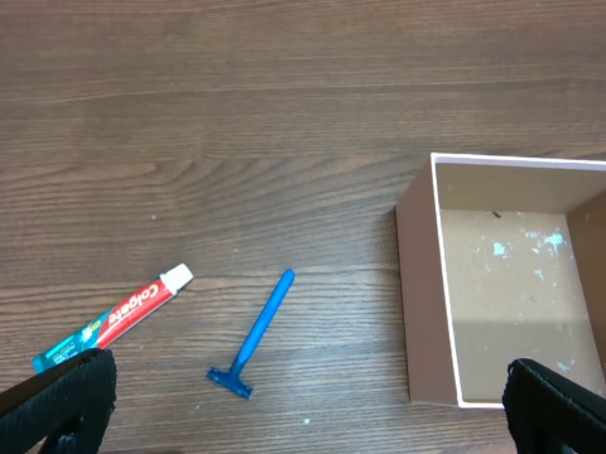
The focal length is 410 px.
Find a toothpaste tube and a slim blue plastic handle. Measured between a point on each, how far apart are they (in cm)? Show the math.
Toothpaste tube: at (120, 319), depth ≈ 34.2 cm
Slim blue plastic handle: at (265, 317), depth ≈ 35.6 cm
Difference across the image ≈ 12.0 cm
Depth difference = 35.6 - 34.2 = 1.4 cm
Distance = sqrt(difference across the image^2 + depth difference^2) = sqrt(12.0^2 + 1.4^2) = 12.1 cm
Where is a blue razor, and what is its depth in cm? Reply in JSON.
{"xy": [226, 378], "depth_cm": 34.2}
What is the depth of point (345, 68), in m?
0.48
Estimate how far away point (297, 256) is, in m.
0.39
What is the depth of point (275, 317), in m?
0.37
